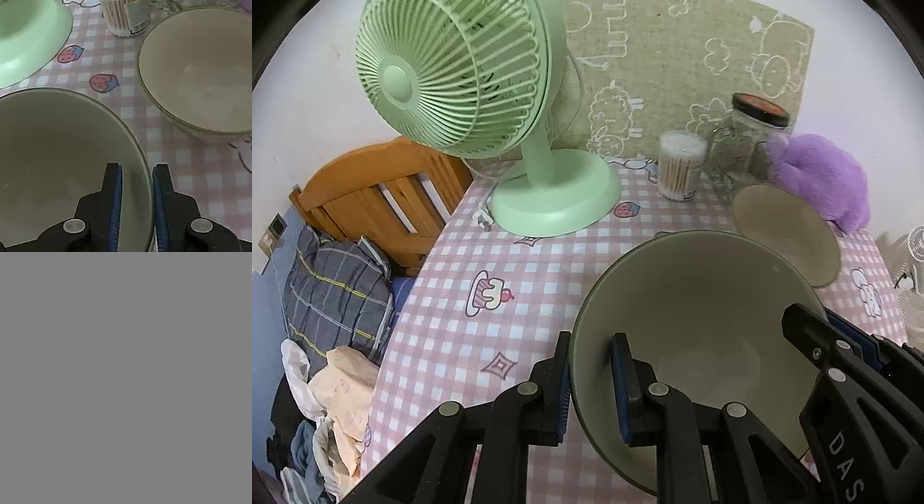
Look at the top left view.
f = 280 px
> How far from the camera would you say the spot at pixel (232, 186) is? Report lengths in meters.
Maybe 0.209 meters.
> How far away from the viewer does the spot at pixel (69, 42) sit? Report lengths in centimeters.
It's roughly 32.2 centimeters from the lens.
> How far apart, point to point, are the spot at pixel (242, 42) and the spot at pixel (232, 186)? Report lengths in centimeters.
Estimated: 12.3 centimeters.
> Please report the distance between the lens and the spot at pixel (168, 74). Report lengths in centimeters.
Approximately 21.5 centimeters.
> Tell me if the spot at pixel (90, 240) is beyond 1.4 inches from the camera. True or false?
True
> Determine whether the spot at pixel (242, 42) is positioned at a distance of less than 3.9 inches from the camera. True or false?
False
